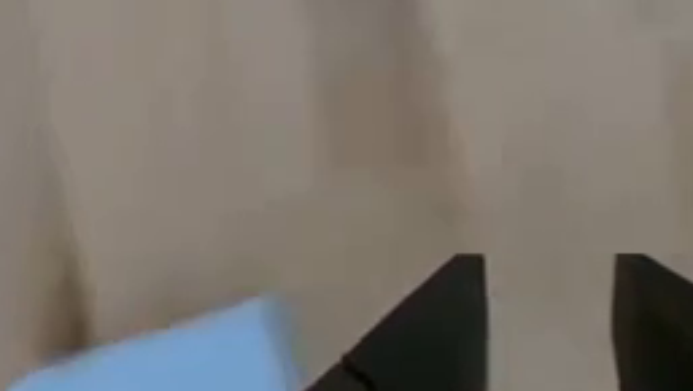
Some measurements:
How far is the white block near <149, 389> to the spot at pixel <465, 268>? Tell me briefly.
11.3 centimetres or so.
From this vantage point, how far off is the spot at pixel <465, 268>? Tell me briefly.
Somewhere near 10.2 centimetres.
Is the camera more than 9 centimetres away from the white block near <149, 389>?
yes
Would the spot at pixel <316, 284> be more than 30 centimetres from the camera in this shot?
no
For the log: distance between the spot at pixel <540, 297> and the spot at pixel <316, 284>? Tell me briefly.
I'd say 5.0 centimetres.
what depth is the spot at pixel <208, 55> at
Tell me briefly.
About 20.2 centimetres from the camera.
